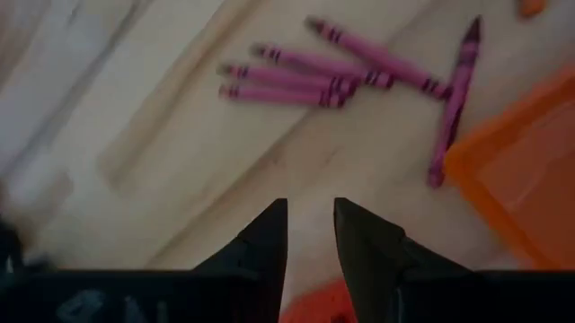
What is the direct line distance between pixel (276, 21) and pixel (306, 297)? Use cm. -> Best guess: 18.6 centimetres.
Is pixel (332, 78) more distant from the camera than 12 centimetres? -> yes
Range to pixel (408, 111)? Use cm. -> The camera is 17.1 centimetres from pixel (408, 111).
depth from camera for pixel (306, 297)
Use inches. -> That's 8.0 inches.
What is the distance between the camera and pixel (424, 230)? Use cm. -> It's roughly 17.9 centimetres from the lens.
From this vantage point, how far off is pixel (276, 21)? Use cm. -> Looks like 18.4 centimetres.
